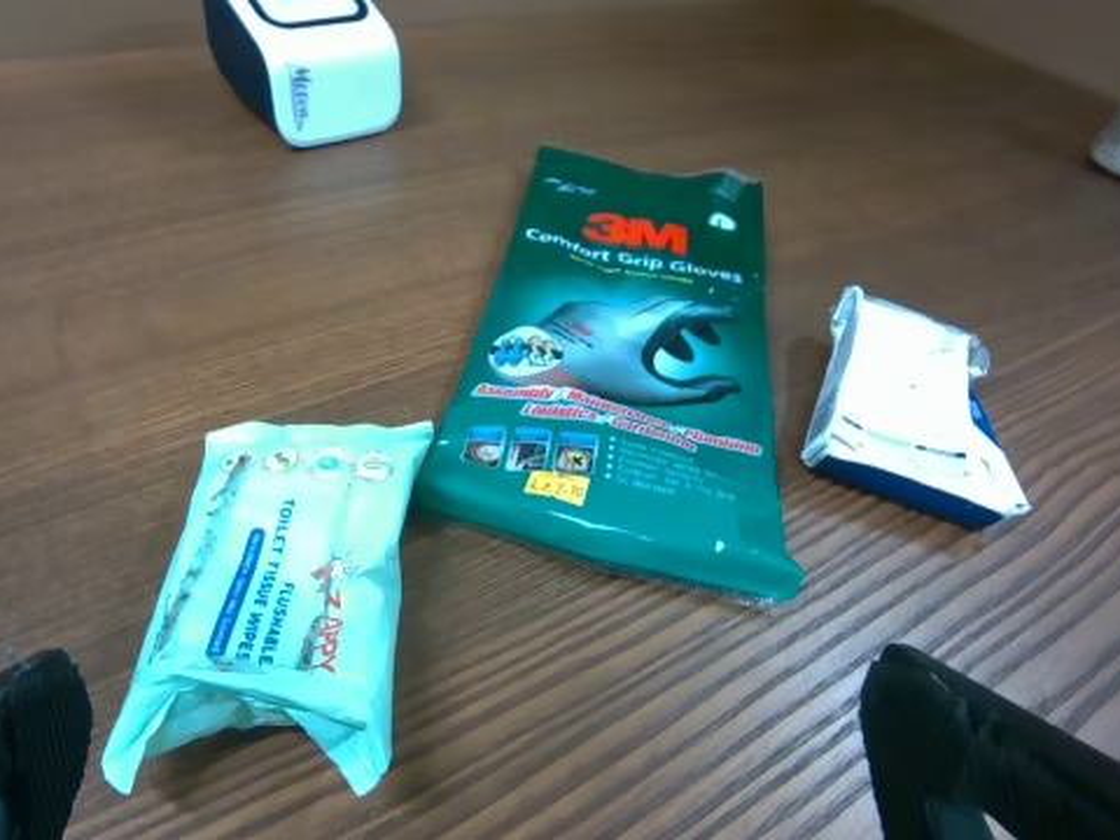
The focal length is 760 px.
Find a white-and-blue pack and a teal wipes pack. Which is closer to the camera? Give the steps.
White-and-blue pack: at (918, 409), depth ≈ 32.8 cm
Teal wipes pack: at (281, 593), depth ≈ 21.2 cm
Compare the depths: 21.2 < 32.8
Closer: teal wipes pack
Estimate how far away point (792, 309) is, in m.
0.41
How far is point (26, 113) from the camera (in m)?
0.45
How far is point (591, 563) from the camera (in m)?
0.27
